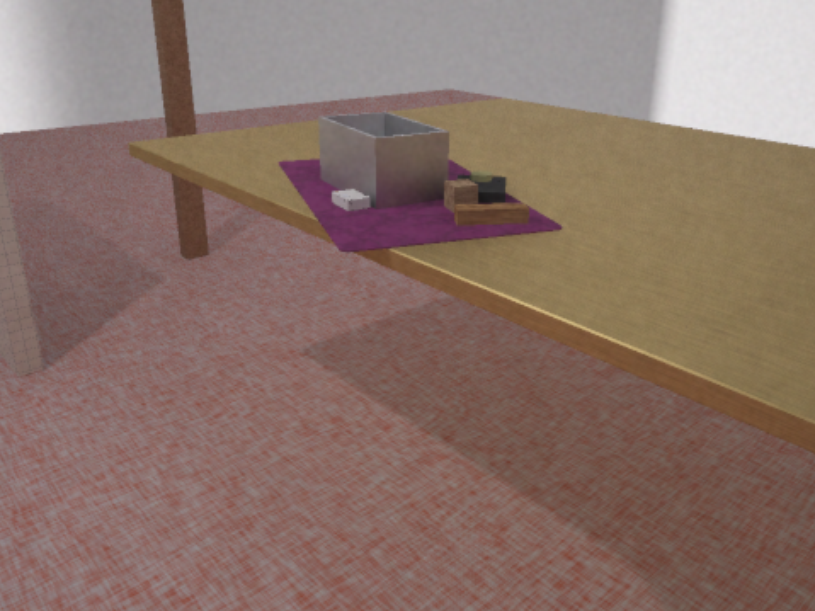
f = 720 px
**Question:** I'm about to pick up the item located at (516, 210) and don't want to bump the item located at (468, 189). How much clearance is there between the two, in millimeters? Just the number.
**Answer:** 32

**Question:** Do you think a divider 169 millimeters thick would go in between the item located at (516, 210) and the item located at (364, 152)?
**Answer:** No.

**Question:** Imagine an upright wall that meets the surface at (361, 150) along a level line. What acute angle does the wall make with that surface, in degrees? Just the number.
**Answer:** 0

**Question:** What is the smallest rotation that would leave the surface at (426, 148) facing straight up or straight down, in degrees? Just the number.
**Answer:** 90

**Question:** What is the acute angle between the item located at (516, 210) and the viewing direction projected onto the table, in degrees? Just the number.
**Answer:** 83

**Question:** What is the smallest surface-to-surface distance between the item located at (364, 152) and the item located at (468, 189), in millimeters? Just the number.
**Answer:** 30

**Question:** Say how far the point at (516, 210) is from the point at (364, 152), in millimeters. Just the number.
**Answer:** 238

